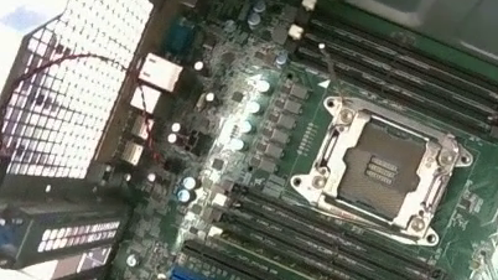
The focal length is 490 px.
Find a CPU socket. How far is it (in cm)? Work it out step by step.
Position in the image: (379, 175)
Edge pixels: (320, 147), (442, 194)
Size in pixels = √((442 − 320)² + (194 − 147)²) = 131 px
Physical size ≈ 8.4 cm
Distance = focal length × physical size / size in pixels = 490 × 8.4 / 131 = 31.4 cm
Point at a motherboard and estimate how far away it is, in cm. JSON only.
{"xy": [335, 185], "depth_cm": 31.7}
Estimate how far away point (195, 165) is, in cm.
32.8
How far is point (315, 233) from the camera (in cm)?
32.0
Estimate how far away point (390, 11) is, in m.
0.313
